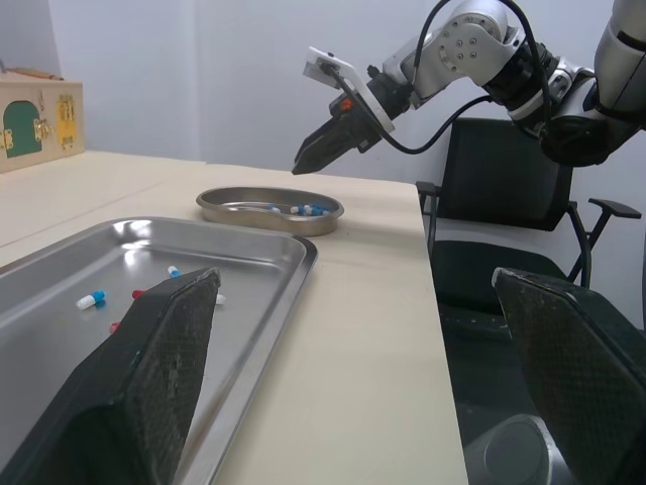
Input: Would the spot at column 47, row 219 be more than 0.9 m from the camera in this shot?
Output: Nope.
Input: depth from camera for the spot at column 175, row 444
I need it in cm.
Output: About 7.1 cm.
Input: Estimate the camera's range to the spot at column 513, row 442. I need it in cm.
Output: About 33.2 cm.
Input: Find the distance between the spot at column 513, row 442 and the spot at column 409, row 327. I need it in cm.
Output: About 15.4 cm.
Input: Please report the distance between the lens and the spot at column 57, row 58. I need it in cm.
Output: About 76.6 cm.
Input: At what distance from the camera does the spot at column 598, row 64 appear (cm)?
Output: About 32.2 cm.
